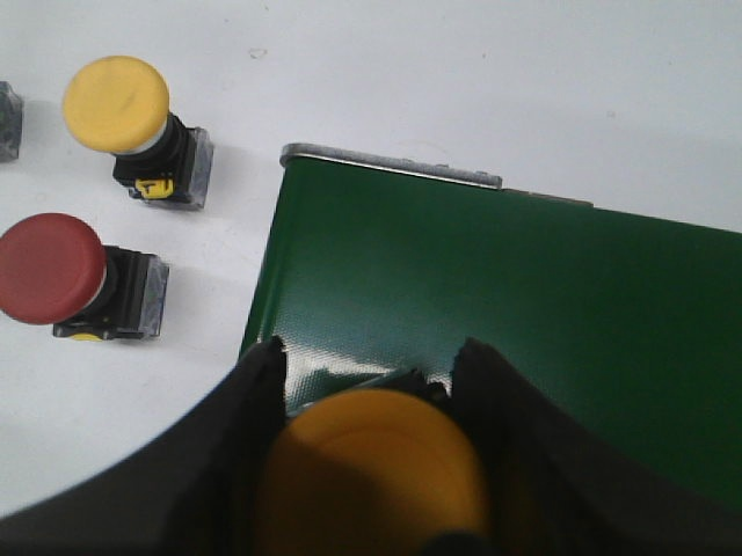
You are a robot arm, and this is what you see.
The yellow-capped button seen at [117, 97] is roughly 3.7 cm across.
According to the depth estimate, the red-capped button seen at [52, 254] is 19.0 cm from the camera.
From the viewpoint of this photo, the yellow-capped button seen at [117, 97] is 20.6 cm away.
